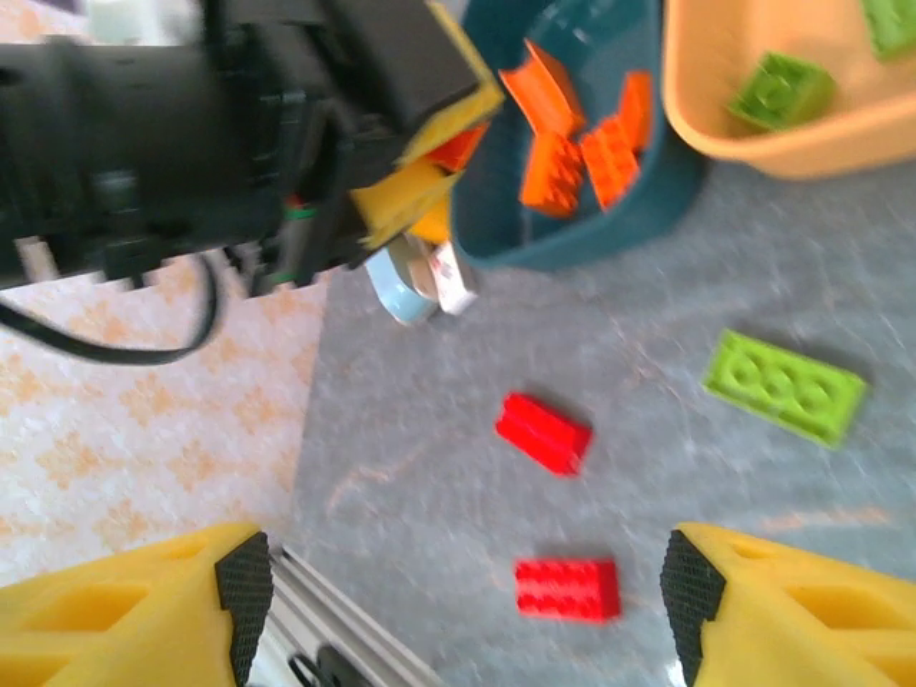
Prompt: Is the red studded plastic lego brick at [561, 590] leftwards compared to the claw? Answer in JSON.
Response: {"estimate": false}

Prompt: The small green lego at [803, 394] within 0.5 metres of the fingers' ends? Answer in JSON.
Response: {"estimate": true}

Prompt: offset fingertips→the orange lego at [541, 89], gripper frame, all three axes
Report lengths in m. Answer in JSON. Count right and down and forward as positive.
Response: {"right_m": 0.055, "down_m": -0.059, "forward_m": 0.365}

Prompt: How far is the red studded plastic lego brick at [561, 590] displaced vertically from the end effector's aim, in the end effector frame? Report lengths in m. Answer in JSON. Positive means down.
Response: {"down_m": 0.199}

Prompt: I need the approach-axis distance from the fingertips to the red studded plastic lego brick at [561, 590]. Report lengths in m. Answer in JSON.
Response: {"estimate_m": 0.157}

